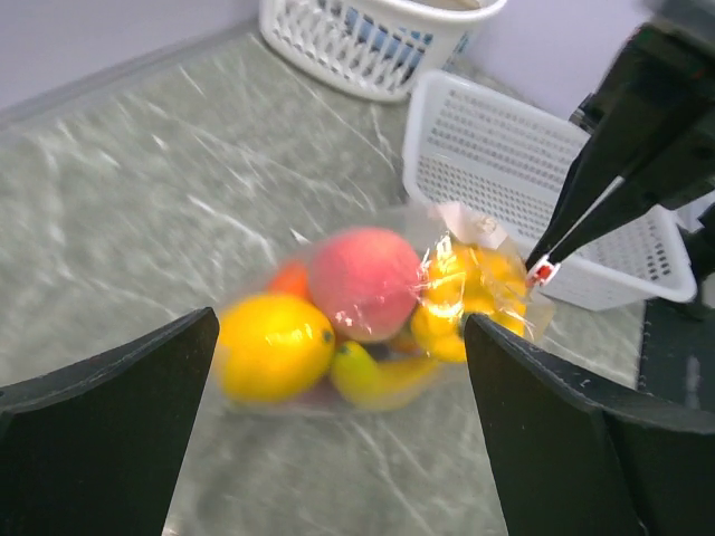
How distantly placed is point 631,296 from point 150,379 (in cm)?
51.9

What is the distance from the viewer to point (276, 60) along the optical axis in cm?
65.7

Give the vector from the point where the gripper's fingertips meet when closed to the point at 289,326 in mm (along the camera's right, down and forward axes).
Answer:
(-32, 14, 103)

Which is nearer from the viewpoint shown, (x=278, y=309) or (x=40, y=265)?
(x=278, y=309)

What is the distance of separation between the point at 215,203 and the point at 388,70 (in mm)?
328

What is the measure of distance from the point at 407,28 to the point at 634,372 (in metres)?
0.509

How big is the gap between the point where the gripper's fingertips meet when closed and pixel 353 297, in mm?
106

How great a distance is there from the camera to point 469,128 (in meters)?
0.609

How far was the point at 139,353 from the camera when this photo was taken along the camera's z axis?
101mm

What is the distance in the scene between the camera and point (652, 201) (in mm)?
199

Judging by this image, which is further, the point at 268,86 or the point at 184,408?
the point at 268,86

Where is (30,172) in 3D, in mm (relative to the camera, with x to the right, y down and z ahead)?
(-320, -97, 426)

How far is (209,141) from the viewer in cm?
52.2

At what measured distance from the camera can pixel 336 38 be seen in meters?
0.598

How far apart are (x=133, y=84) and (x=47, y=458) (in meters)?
0.582

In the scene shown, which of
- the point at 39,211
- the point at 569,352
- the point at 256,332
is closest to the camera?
the point at 256,332

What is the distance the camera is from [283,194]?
509mm

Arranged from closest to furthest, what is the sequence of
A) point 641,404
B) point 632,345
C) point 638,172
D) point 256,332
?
1. point 641,404
2. point 638,172
3. point 256,332
4. point 632,345

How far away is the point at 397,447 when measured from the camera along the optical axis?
1.258 ft

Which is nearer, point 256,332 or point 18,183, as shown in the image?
point 256,332

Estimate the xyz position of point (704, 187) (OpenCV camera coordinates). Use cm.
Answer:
(16.4, -4.0, 20.4)

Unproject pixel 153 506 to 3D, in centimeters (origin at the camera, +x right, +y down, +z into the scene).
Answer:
(-5.0, 5.8, 10.7)

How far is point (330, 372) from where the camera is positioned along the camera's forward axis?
0.269 meters

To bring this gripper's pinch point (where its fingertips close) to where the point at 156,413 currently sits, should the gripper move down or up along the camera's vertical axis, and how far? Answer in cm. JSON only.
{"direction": "down", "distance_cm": 1.8}

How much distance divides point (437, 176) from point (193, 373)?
1.734 ft

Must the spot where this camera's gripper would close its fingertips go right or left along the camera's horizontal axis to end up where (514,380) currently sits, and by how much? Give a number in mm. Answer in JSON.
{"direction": "right", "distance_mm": 44}

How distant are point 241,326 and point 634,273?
49.7cm
